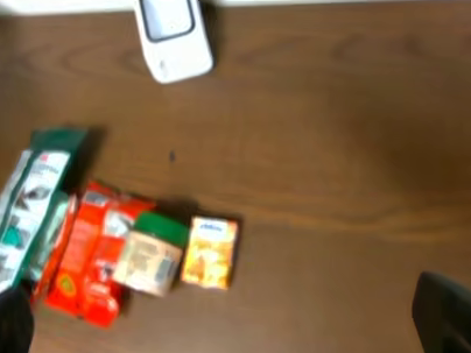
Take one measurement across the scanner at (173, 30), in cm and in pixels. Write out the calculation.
True span ≈ 8.7 cm
Edge pixels: (140, 39), (202, 23)
Span in the image = sqrt((202 - 140)^2 + (39 - 23)^2) = 64 px
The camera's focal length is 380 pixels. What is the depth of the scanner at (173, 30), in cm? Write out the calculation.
Distance from the camera = focal length * true span / span in the image = 380 * 8.7 / 64 = 51.7 cm
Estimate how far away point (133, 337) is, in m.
0.444
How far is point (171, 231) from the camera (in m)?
0.423
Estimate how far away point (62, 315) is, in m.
0.473
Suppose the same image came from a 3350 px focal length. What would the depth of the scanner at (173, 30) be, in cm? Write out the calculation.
Distance from the camera = focal length * true span / span in the image = 3350 * 8.7 / 64 = 455.4 cm
